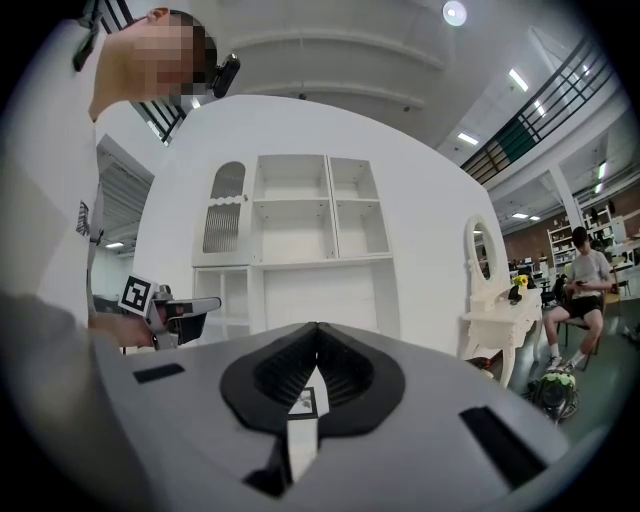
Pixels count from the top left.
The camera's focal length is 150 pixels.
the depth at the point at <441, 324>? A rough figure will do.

Approximately 90 cm.

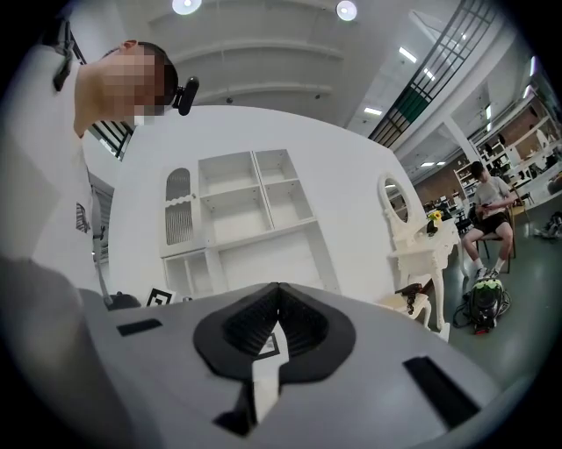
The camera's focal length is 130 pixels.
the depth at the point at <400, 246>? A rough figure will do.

Approximately 103 cm.

